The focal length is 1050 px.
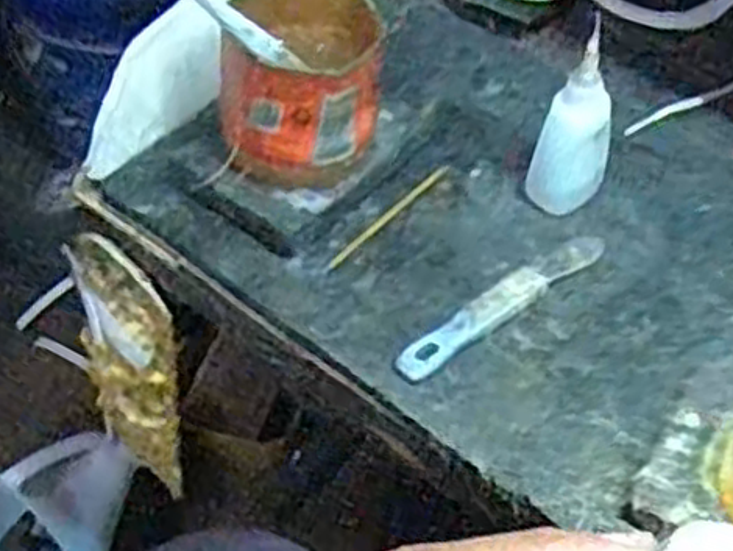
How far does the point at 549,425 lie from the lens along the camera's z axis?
48.0 cm

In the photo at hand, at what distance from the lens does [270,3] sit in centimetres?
54.2

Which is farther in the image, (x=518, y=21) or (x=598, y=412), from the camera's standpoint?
(x=518, y=21)

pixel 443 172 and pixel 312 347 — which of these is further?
pixel 443 172

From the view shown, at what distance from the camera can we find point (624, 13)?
659 mm

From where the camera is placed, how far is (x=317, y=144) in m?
0.52

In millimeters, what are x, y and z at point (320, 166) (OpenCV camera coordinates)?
(-24, -56, 542)

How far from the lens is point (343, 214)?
54.4 cm

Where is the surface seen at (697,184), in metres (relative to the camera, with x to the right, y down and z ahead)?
(0.181, -0.049, 0.573)

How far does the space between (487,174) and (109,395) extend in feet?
0.89

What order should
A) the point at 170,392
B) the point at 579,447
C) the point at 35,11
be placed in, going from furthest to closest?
the point at 35,11 > the point at 170,392 > the point at 579,447

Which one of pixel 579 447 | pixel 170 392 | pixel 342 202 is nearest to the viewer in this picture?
pixel 579 447

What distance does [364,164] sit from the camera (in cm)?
56.9

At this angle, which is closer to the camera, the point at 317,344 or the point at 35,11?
the point at 317,344

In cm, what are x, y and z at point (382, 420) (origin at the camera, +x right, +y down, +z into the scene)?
(0.8, 6.9, 49.2)

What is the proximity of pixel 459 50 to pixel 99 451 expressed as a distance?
492mm

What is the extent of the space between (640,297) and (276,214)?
189mm

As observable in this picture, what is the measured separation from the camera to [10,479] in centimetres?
86.1

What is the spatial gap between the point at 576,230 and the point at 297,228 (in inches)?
5.87

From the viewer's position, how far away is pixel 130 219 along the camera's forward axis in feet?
1.85

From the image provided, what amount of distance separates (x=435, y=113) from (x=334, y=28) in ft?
0.27

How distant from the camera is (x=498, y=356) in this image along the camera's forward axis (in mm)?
501

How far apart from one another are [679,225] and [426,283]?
142mm
